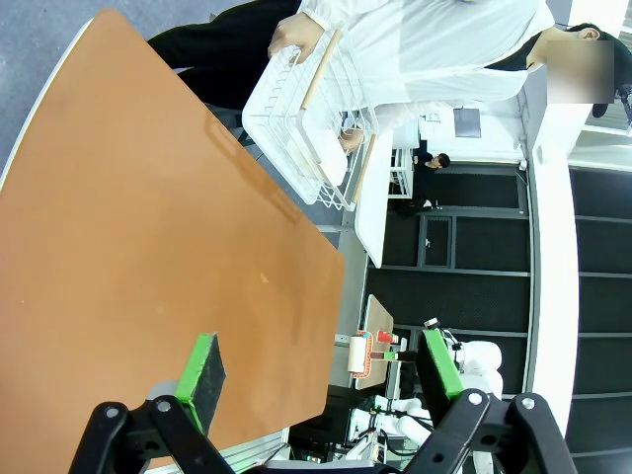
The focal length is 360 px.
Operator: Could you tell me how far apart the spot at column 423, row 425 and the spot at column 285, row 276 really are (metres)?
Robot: 1.25
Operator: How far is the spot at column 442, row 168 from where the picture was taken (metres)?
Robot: 3.50
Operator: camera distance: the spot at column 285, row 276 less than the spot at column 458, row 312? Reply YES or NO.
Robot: YES
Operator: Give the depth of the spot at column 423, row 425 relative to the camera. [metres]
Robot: 1.58
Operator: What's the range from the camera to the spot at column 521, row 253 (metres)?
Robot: 2.97
